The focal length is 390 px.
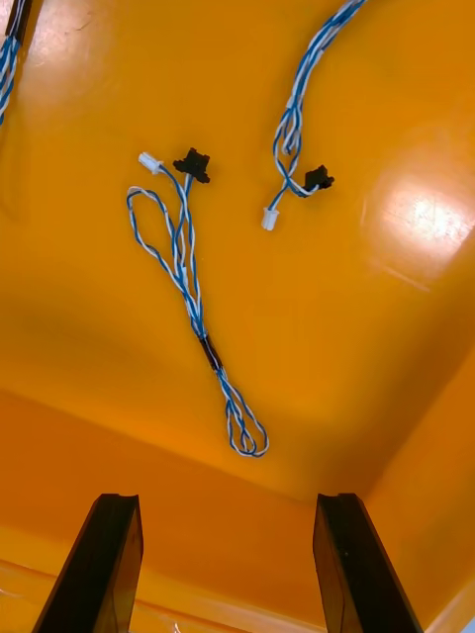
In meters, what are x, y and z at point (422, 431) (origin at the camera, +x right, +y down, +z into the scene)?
(0.101, 0.061, 0.204)

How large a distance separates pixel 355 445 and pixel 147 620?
12.6 cm

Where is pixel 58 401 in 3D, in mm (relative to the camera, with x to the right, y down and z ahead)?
(-85, 42, 194)

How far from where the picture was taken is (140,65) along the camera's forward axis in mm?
148

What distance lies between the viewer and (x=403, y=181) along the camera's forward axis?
0.165 meters

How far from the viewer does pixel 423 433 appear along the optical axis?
0.203m

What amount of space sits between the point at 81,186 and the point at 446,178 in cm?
15.4

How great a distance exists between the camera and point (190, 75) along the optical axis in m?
0.150

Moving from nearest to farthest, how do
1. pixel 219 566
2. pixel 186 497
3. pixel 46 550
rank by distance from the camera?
1. pixel 46 550
2. pixel 219 566
3. pixel 186 497

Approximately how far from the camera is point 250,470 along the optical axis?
21.2 centimetres

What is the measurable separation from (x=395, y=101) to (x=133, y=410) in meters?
0.182

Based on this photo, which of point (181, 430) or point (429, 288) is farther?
point (181, 430)

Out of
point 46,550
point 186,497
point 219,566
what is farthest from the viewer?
point 186,497

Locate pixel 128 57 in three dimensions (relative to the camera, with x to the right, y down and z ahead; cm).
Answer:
(-3.8, -9.8, 14.7)

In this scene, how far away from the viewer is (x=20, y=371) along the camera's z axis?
188 millimetres

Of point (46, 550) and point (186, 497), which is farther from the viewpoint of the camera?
point (186, 497)

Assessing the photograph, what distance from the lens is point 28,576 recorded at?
14.6 cm

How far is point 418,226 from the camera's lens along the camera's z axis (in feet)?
0.562

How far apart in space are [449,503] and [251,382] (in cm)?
10.4

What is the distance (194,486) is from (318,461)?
68mm

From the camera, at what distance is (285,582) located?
17.3cm

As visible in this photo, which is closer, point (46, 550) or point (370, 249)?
point (46, 550)

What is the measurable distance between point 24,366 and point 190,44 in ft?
0.519
